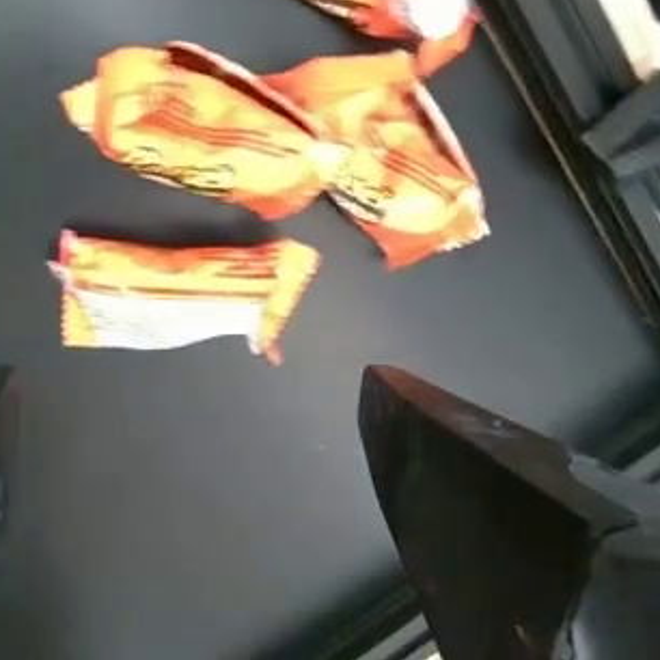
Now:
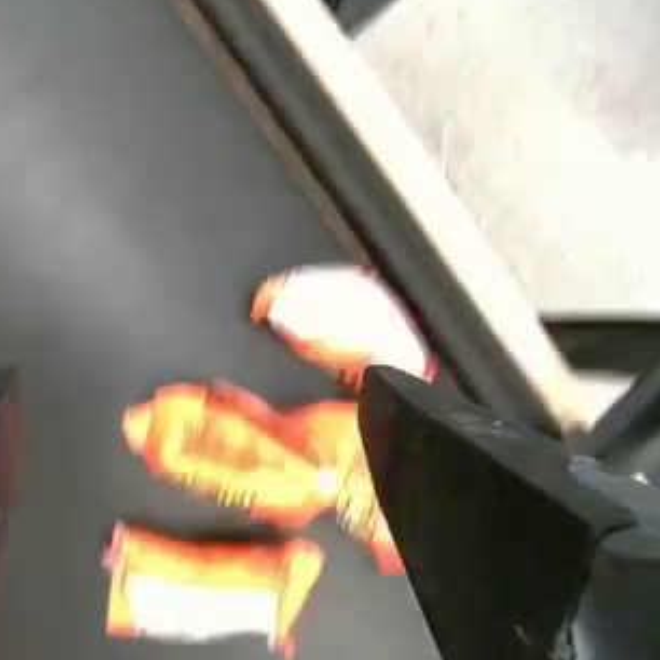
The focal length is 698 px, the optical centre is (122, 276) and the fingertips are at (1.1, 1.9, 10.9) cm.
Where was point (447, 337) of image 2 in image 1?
out of view
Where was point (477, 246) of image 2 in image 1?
out of view
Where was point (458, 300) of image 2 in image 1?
out of view
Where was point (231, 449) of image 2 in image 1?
[202, 126]
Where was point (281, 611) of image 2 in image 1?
[267, 316]
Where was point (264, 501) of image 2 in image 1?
[244, 185]
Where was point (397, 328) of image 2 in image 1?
out of view
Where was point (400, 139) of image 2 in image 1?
out of view
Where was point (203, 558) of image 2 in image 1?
[170, 262]
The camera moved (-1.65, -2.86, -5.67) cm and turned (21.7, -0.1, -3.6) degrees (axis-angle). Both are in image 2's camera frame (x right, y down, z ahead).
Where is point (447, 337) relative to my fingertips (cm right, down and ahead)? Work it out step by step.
In image 1: out of view, so can't triangulate
Depth ≈ 26.2 cm
Right of the camera = (x - centre x) * depth / focal length = (447 - 122) * 26.2 / 698 = 12.2 cm
Down from the camera = (y - centre y) * depth / focal length = (337 - 276) * 26.2 / 698 = 2.3 cm
From the fingertips = (right, down, depth) - fingertips = (12.2, 2.3, 26.2) - (1.1, 1.9, 10.9) = (11.1, 0.4, 15.3) cm
Between the fingers? no
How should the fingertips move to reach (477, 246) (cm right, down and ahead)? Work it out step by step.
In image 1: out of view, so can't triangulate
Depth ≈ 27.5 cm
Right of the camera = (x - centre x) * depth / focal length = (477 - 122) * 27.5 / 698 = 14.0 cm
Down from the camera = (y - centre y) * depth / focal length = (246 - 276) * 27.5 / 698 = -1.2 cm
From the fingertips = (right, down, depth) - fingertips = (14.0, -1.2, 27.5) - (1.1, 1.9, 10.9) = (12.9, -3.1, 16.6) cm
Between the fingers? no
